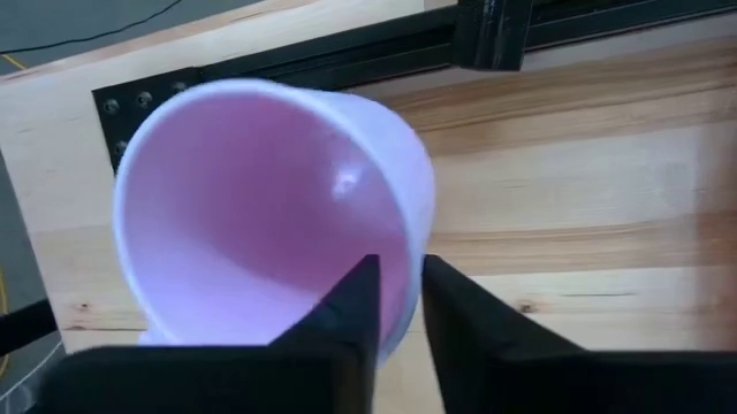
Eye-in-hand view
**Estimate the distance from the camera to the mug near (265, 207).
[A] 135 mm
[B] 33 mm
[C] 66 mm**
[A]

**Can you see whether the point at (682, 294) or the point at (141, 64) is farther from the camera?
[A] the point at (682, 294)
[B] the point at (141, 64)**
[B]

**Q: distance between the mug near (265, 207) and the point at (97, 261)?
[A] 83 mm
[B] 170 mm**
[B]

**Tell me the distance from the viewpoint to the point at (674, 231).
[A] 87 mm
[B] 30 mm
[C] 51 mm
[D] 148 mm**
[D]

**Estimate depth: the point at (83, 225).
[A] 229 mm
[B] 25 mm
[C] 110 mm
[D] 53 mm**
[A]

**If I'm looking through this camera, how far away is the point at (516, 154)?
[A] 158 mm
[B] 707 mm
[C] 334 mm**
[A]

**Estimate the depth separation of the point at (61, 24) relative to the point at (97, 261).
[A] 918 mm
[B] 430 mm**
[A]

